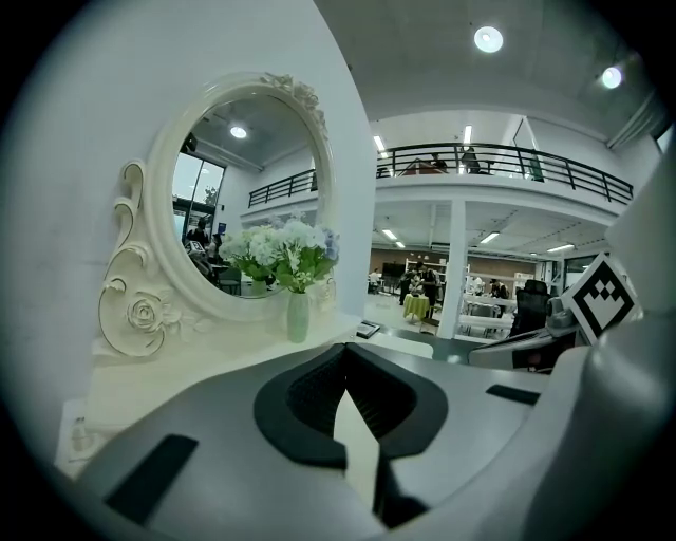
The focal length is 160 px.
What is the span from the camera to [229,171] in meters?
3.851

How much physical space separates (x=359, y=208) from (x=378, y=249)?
510.5 centimetres

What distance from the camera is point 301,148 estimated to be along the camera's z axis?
3979 mm

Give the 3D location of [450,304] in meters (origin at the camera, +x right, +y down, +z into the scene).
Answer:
(1.906, 0.637, 2.404)

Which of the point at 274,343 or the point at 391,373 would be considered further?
the point at 274,343

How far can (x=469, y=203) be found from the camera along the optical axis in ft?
7.213

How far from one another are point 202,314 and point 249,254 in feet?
0.610

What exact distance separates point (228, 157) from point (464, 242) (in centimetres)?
617.7

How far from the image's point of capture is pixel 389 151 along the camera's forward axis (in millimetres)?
2957

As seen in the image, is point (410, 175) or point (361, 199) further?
point (410, 175)

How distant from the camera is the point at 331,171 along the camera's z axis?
1.741 feet

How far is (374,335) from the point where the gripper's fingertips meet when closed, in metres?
0.635

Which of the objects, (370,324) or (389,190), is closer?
(370,324)

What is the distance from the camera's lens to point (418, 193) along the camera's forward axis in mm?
2564

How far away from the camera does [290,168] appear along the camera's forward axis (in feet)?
13.766

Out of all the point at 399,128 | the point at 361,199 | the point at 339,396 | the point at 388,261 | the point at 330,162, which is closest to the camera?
the point at 339,396

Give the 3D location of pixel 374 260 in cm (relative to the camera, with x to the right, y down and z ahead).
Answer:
(129.2, -28.7, 590.8)

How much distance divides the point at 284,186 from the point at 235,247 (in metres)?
4.558

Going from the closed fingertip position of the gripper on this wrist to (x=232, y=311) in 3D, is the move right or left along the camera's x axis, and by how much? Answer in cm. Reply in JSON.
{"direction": "left", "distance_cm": 23.3}

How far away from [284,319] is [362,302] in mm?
798

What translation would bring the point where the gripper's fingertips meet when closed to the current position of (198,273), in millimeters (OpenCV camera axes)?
(-261, -44, 119)

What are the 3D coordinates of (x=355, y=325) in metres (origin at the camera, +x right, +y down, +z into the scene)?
(0.055, 0.208, 0.551)

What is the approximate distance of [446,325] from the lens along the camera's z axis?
2.423 m

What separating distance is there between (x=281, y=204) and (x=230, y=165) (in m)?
2.492

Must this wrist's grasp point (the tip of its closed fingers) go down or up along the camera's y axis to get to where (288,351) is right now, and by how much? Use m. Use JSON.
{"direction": "down", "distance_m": 0.135}

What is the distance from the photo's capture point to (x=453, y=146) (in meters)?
2.277

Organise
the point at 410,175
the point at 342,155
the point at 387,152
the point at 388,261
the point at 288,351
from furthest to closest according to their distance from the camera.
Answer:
the point at 388,261, the point at 387,152, the point at 410,175, the point at 342,155, the point at 288,351
